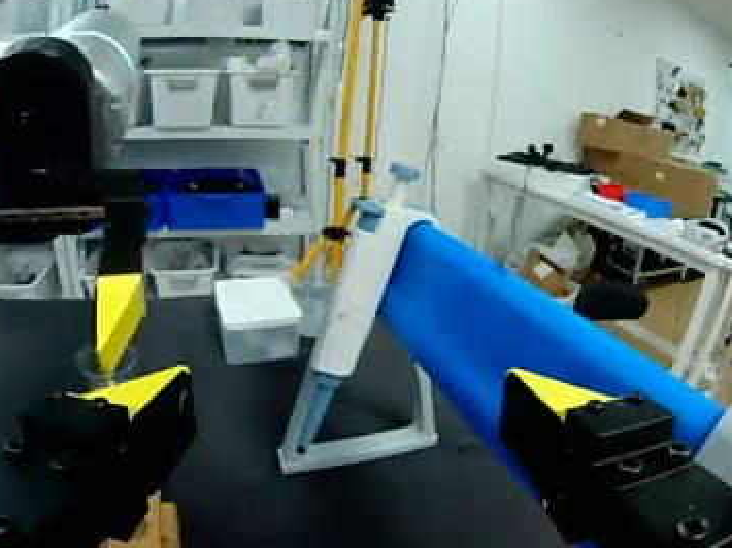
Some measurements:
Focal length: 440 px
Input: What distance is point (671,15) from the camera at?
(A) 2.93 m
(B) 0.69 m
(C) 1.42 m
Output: A
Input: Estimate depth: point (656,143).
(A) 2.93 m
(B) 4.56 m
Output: A
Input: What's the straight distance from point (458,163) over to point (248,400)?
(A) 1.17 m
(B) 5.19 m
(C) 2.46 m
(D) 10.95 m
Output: C
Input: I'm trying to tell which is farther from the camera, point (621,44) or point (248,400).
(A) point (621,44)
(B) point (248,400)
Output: A
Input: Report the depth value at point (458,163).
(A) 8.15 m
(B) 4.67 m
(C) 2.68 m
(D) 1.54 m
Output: C
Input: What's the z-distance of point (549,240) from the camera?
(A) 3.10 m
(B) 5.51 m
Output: A
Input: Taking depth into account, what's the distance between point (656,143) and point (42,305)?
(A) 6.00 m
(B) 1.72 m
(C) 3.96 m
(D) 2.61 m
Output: C
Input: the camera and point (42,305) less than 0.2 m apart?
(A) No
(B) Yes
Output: A
